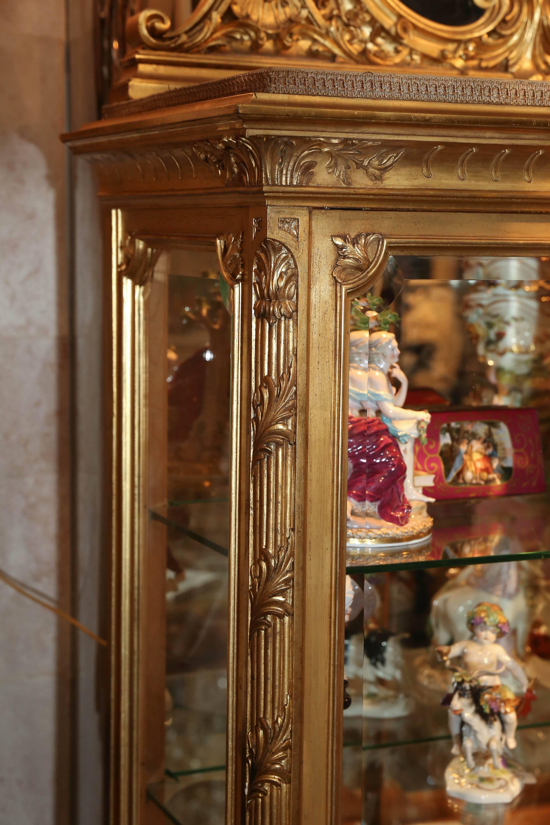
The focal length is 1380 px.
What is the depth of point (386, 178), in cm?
117.7
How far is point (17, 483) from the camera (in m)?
1.699
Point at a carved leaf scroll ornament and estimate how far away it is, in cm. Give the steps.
Location: (274, 413)
Opposite edges: (253, 466), (291, 358)
Size in pixels = √((291 − 253)² + (466 − 358)²) = 114 px
True size ≈ 9.9 cm
Depth = focal length × true size ÷ size in pixels = 1380 × 9.9 ÷ 114 = 119.8 cm
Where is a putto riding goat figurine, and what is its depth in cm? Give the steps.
Location: (485, 710)
Opposite edges: (485, 601), (485, 801)
Size in pixels = 801 − 601 = 200 px
True size ≈ 21.5 cm
Depth = focal length × true size ÷ size in pixels = 1380 × 21.5 ÷ 200 = 148.3 cm
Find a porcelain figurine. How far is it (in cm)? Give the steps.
Location: (382, 447)
Opposite edges: (373, 333), (390, 545)
Size in pixels = √((390 − 373)² + (545 − 333)²) = 213 px
True size ≈ 19.7 cm
Depth = focal length × true size ÷ size in pixels = 1380 × 19.7 ÷ 213 = 127.6 cm
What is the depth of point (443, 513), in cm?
137.3
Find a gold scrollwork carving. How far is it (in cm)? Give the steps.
Location: (293, 159)
Opposite edges: (199, 158), (399, 158)
Size in pixels = 399 − 199 = 200 px
True size ≈ 16.7 cm
Depth = focal length × true size ÷ size in pixels = 1380 × 16.7 ÷ 200 = 115.2 cm
